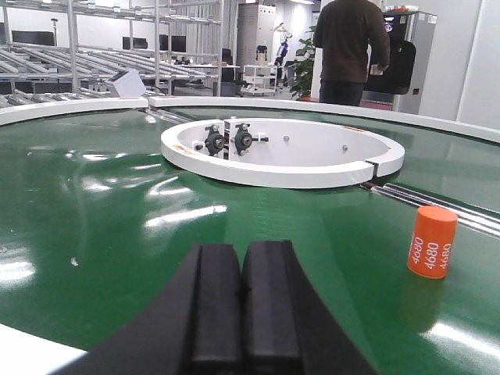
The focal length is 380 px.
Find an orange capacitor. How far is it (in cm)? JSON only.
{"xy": [430, 254], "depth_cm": 46.3}
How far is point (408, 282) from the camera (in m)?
0.460
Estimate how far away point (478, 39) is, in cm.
307.5
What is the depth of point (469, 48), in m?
3.119
